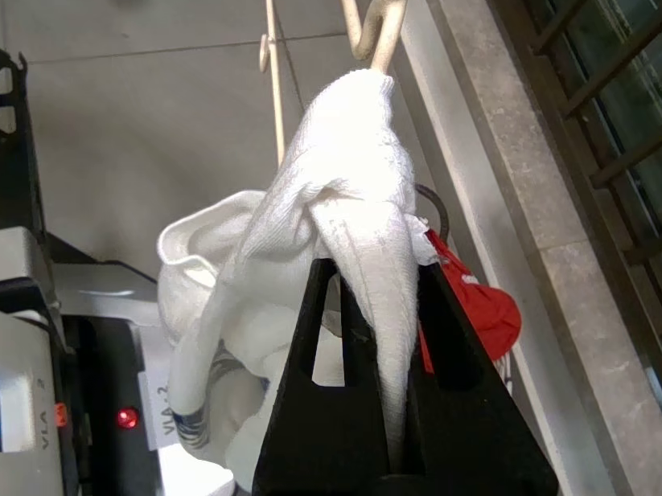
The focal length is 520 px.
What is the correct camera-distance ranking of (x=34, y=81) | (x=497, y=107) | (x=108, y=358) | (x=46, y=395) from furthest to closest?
(x=34, y=81), (x=497, y=107), (x=108, y=358), (x=46, y=395)

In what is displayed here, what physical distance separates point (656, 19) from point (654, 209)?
267 mm

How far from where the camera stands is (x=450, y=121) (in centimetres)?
105.5

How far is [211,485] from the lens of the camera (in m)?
0.658

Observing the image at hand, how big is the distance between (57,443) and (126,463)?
200 mm

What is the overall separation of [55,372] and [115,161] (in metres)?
0.672

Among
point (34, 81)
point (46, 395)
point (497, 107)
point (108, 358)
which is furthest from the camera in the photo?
point (34, 81)

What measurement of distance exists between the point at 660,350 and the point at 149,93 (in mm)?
1073

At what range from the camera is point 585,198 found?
0.829 meters

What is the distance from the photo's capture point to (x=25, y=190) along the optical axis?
53.3 centimetres

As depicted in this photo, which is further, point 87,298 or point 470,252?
point 470,252

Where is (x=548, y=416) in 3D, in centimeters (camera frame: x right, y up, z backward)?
(37.9, -29.5, -91.1)

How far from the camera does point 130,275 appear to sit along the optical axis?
2.486 feet

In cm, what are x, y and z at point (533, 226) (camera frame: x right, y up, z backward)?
(32.4, 3.5, -83.6)

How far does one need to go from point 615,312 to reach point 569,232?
14.0 centimetres

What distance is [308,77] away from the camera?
1216 mm

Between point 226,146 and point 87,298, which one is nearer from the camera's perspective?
point 87,298

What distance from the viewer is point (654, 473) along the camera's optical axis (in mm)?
721

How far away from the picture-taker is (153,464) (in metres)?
0.657

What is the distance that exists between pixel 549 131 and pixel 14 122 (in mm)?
787

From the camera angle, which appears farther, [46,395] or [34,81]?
[34,81]

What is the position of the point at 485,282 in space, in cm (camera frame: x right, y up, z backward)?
(30.5, -6.8, -103.4)

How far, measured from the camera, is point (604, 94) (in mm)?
810
